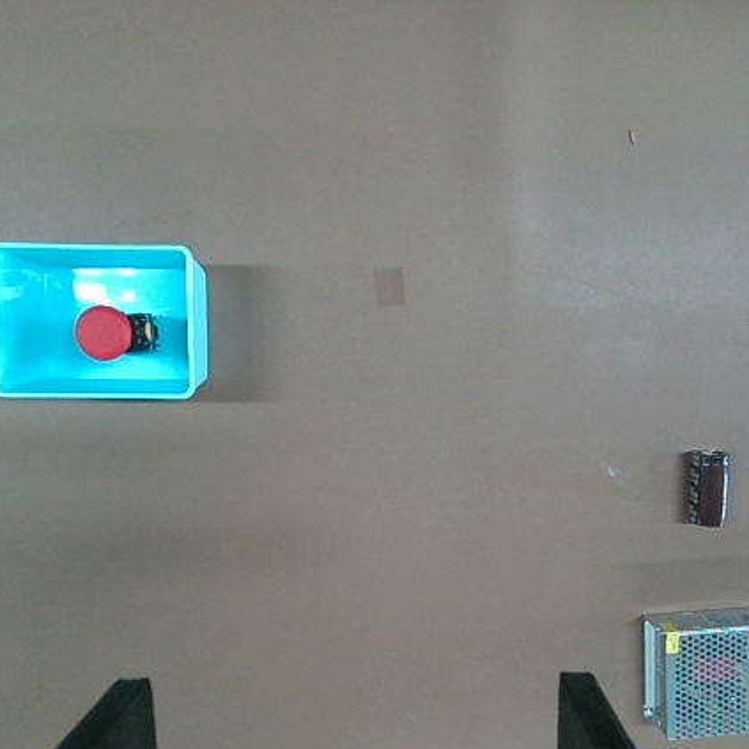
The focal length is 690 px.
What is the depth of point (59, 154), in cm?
53.6
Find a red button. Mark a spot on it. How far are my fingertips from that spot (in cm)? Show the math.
Where the fingertips would meet: pixel (360, 692), depth ≈ 16.4 cm
Red button: pixel (101, 328), depth ≈ 47.7 cm
Forward = object depth - fingertip depth = 47.7 - 16.4 = 31.3 cm
Right of the fingertips ≈ -20.0 cm
Down from the fingertips ≈ -13.5 cm
Straight-line distance = sqrt(forward^2 + right^2 + down^2) = sqrt(31.3^2 + (-20.0)^2 + (-13.5)^2) = 39.5 cm
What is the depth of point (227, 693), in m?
0.601
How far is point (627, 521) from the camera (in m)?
0.595
